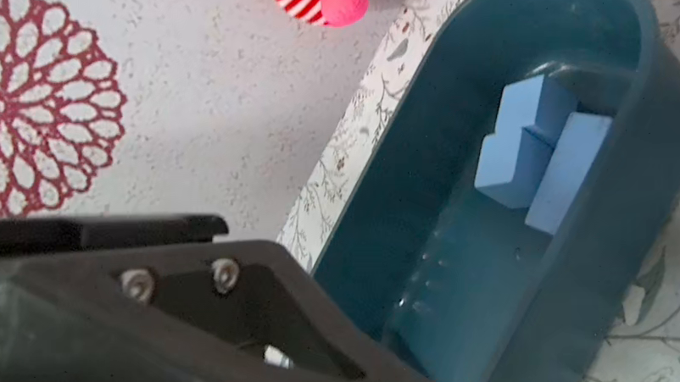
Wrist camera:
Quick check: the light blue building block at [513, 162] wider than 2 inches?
No.

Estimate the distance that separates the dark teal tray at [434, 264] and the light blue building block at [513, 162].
Just about 3.8 inches.

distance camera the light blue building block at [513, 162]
The camera is 11.8 inches from the light blue building block at [513, 162].

